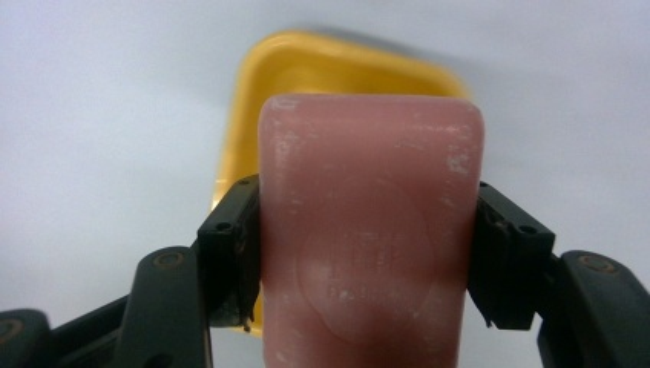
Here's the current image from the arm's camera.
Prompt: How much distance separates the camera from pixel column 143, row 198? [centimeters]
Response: About 18.0 centimetres.

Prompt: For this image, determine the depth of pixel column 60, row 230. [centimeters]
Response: About 18.7 centimetres.

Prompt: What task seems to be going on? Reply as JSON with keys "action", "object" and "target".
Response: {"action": "place", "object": "pink soap bar", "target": "yellow dish"}

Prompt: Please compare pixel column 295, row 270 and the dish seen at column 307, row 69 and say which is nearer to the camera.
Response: Pixel column 295, row 270.

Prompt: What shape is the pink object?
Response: Rectangular with rounded corners

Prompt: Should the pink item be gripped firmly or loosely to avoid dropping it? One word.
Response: Firmly

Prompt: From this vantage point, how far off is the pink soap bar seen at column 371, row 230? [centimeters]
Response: About 7.5 centimetres.

